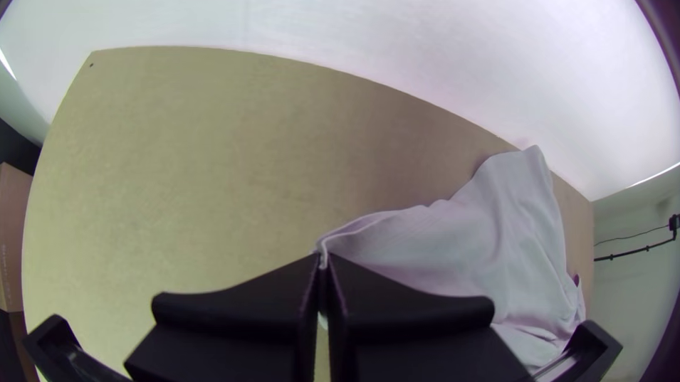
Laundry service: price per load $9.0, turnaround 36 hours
Tell me the distance from the viewpoint to point (196, 82). Reply in plain English.
The distance between the camera and point (196, 82) comes out to 7.5 inches.
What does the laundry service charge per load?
The laundry service charges $9.0 per load.
Work out how far the point near (453, 240) is from the camera's viewpoint. Reply in plain English.
The depth of the point near (453, 240) is 8.7 inches.
Find out if point (205, 88) is farther than 3 inches from the camera
(yes/no)
yes
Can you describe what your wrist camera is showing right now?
I'm looking at a plain tan tabletop with my dark gripper at the bottom of the view. The gripper is at the edge of a crumpled, pale piece of cloth that spreads off to the right. A bright white surface runs along the far side of the table.
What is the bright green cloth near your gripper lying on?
The cloth is whitish, not green; it's on a tan tabletop.
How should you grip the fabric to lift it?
Pinch a corner or edge firmly and lift slowly.
